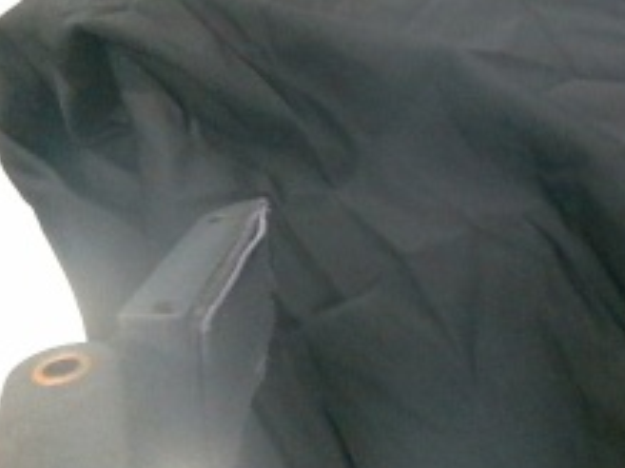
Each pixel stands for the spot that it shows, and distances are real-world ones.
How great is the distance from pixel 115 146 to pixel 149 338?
5.58 inches

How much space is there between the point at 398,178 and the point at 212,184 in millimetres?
54

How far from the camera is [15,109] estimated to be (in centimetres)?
21.3

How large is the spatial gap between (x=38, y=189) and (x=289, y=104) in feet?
0.261

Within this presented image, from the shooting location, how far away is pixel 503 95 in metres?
0.176

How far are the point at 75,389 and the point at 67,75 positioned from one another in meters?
0.166

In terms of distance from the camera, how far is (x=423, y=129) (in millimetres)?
180

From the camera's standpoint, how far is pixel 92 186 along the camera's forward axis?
0.196 metres

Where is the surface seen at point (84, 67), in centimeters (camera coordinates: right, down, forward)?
(-7.2, -5.4, 20.8)

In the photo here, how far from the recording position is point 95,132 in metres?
0.203

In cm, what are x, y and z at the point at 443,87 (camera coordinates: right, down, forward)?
(4.0, -4.4, 18.2)

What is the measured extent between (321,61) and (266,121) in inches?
1.02

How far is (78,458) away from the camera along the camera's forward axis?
57mm

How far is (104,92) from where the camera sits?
0.206 meters

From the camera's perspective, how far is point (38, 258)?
19.5 cm

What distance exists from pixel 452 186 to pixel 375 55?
0.050 meters

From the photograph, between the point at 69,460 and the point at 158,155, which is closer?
the point at 69,460

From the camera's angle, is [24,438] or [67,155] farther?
[67,155]

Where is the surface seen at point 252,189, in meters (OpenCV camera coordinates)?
(-0.017, -0.013, 0.184)

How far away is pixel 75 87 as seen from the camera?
0.676 ft
